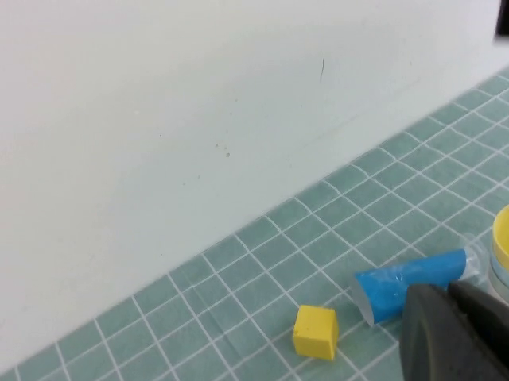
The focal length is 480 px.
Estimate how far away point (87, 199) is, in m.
0.498
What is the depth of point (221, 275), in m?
0.581
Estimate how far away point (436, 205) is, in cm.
59.1
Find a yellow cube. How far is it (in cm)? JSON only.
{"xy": [315, 329], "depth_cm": 45.6}
